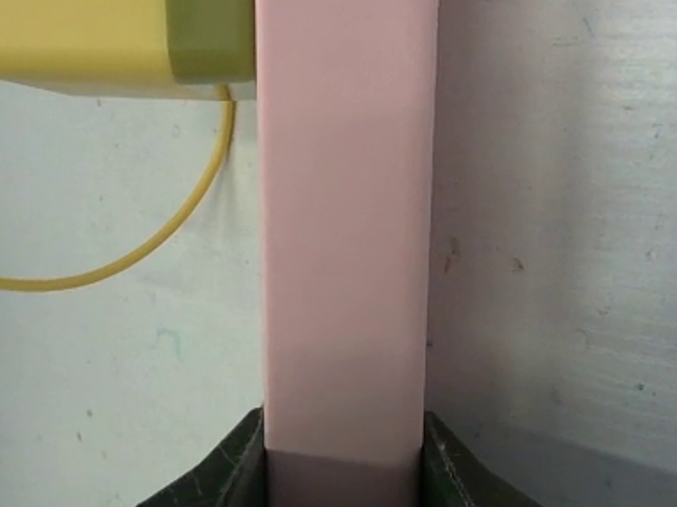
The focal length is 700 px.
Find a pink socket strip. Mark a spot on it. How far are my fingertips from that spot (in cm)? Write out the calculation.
Where the fingertips would meet: at (348, 428), depth ≈ 14.9 cm
Pink socket strip: at (350, 174), depth ≈ 10.4 cm
Forward = object depth - fingertip depth = 10.4 - 14.9 = -4.5 cm
Right of the fingertips ≈ 0.1 cm
Down from the fingertips ≈ -4.3 cm
Distance = √(forward² + right² + down²) = √((-4.5)² + 0.1² + (-4.3)²) = 6.2 cm
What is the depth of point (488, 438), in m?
0.142
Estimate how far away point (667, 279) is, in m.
0.113
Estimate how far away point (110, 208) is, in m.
0.220
